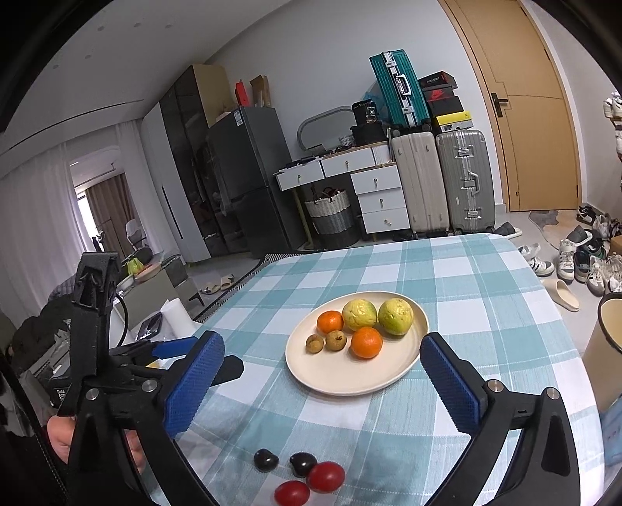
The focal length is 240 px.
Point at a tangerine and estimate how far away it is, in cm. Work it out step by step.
Location: (366, 345)
Edge pixels: (361, 357), (372, 327)
Span in the image = sqrt((372 - 361)**2 + (357 - 327)**2) = 32 px
True span ~ 4.0 cm
Distance = focal length * true span / span in the image = 240 * 4.0 / 32 = 30.0 cm
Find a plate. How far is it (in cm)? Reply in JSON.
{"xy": [333, 373], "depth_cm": 28.7}
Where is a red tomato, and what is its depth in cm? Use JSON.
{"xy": [325, 471], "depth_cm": 15.0}
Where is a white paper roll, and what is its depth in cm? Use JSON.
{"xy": [173, 311], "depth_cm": 59.0}
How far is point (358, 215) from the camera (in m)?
1.947
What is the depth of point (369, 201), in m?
1.715
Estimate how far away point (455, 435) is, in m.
0.160
